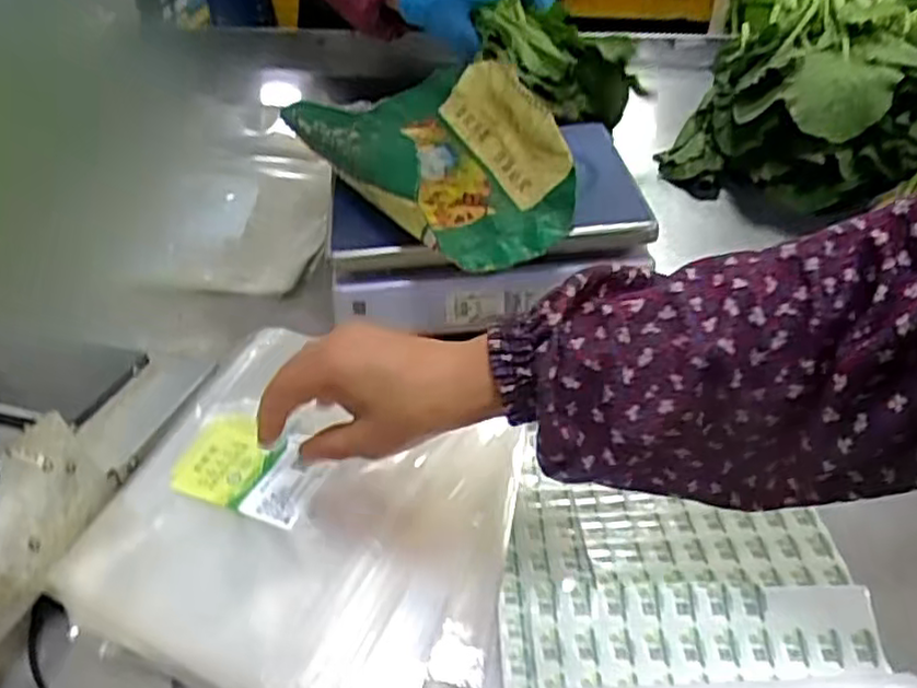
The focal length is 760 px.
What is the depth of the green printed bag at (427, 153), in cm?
69.9
